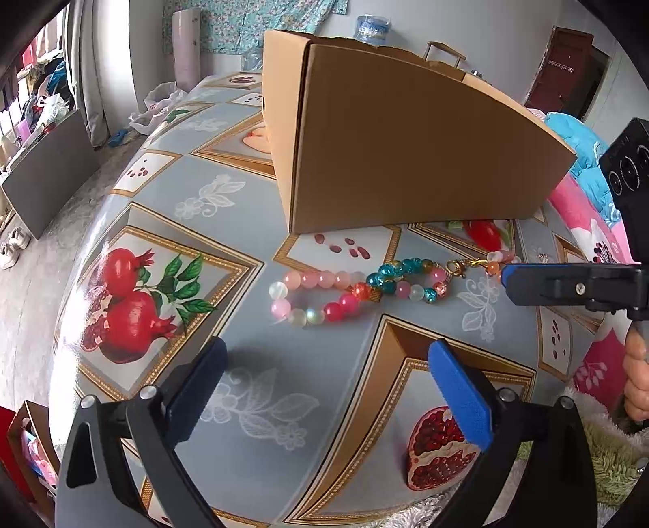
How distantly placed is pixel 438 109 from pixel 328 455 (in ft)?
0.605

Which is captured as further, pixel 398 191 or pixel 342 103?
pixel 398 191

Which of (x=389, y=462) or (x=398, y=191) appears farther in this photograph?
(x=398, y=191)

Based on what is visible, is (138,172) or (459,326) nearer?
(459,326)

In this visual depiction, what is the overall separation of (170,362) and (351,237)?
5.28 inches

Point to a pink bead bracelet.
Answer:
(316, 296)

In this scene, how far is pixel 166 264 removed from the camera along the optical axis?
13.3cm

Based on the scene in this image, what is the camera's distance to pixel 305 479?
86mm

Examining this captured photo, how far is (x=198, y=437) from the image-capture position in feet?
0.287

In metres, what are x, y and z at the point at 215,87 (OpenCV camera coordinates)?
(-0.196, -0.332, 0.322)

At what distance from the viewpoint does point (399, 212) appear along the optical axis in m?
0.166

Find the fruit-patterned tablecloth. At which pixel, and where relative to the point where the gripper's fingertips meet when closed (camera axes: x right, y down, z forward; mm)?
(162, 227), offset (-114, -67, 16)

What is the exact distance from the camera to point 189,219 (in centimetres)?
15.4

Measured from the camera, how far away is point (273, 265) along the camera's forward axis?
14.5cm

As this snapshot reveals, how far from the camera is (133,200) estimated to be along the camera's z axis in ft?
0.512

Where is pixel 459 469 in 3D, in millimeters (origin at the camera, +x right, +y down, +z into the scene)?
(76, 111, 93)

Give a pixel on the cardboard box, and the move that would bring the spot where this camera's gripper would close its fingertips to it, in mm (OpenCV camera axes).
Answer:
[405,142], offset (45, -107, -12)

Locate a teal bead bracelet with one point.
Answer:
[405, 276]

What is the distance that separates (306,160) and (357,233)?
68 mm

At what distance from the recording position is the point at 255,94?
0.999 feet

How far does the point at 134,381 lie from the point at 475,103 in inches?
9.74
